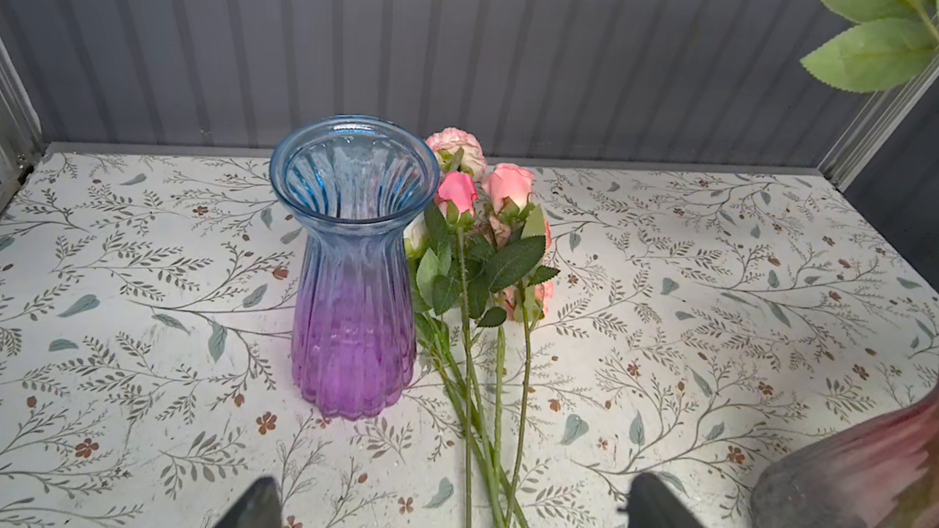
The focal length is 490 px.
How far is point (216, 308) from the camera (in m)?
0.469
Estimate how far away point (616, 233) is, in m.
0.630
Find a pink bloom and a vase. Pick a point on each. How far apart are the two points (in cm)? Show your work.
Pink bloom: pixel (508, 182), depth ≈ 51.9 cm
Vase: pixel (352, 173), depth ≈ 33.7 cm
Difference in the image plane ≈ 12.7 cm
Depth difference = 51.9 - 33.7 = 18.2 cm
Total distance = √(difference in the image plane² + depth difference²) = √(12.7² + 18.2²) = 22.2 cm
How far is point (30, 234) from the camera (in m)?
0.497
